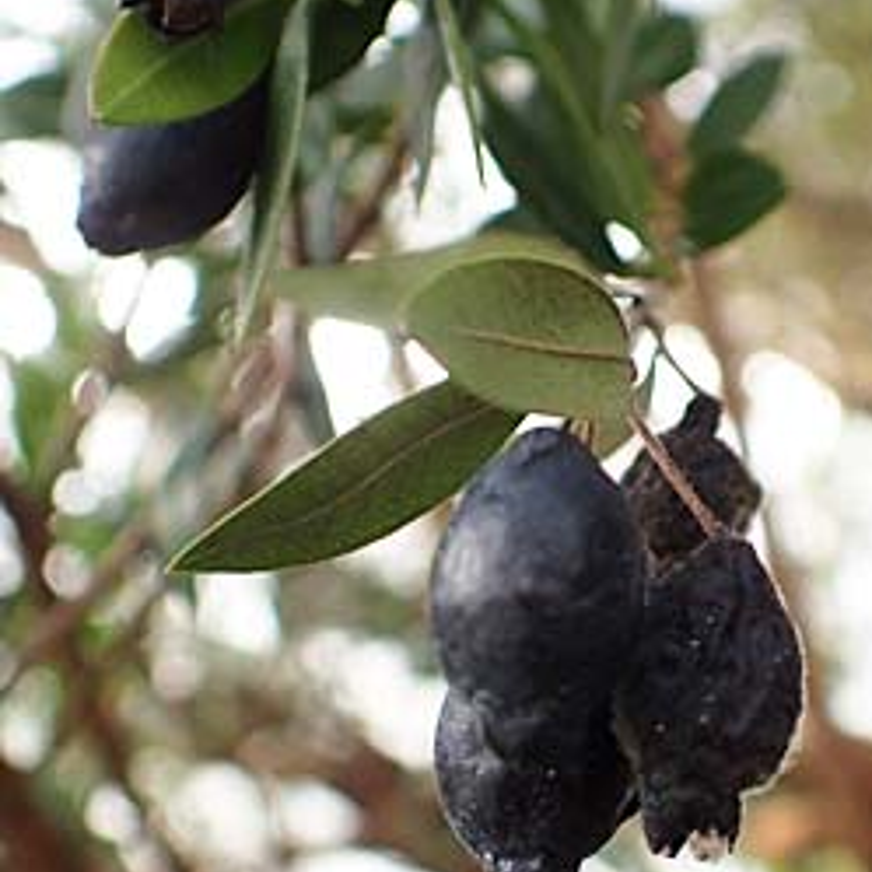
Q: Distance from the black berry cluster at <600, 670> to the glossy dark leaf at <358, 485>? (Unit: centimeters) Tell me briefly.
A: My estimate is 1.4 centimeters.
Q: gripper aperture needed for the dark blue fruit at <709, 695>? (Unit: centimeters) Tell me briefly.
A: Roughly 0.7 centimeters.
Q: Next: overall length of the dark blue fruit at <709, 695>. (Unit: centimeters) Tell me briefly.
A: Roughly 1.2 centimeters at its longest.
Q: distance camera the black berry cluster at <600, 670>
(Unit: centimeters) Tell me briefly.
A: Its depth is about 14.3 centimeters.
Q: From this vantage point, how far off is the dark blue fruit at <709, 695>? (Unit: centimeters) Tell me briefly.
A: Maybe 14.4 centimeters.
